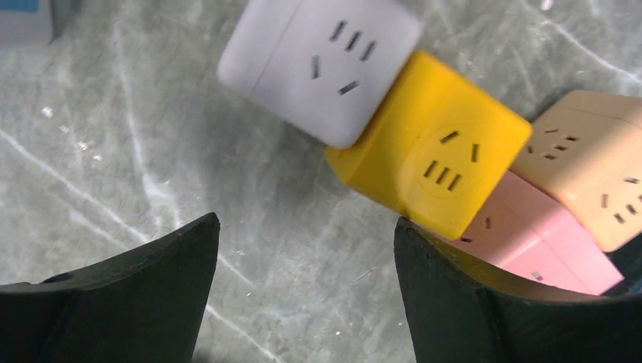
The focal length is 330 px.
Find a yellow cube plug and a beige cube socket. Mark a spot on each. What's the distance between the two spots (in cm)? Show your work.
Yellow cube plug: pixel (428, 159), depth ≈ 12.8 cm
Beige cube socket: pixel (578, 160), depth ≈ 14.7 cm
Difference across the image ≈ 7.5 cm
Depth difference = 14.7 − 12.8 = 1.9 cm
Straight-line distance = √(difference across the image² + depth difference²) = √(7.5² + 1.9²) = 7.7 cm
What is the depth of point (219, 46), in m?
0.159
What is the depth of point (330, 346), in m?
0.226
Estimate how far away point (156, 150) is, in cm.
17.0
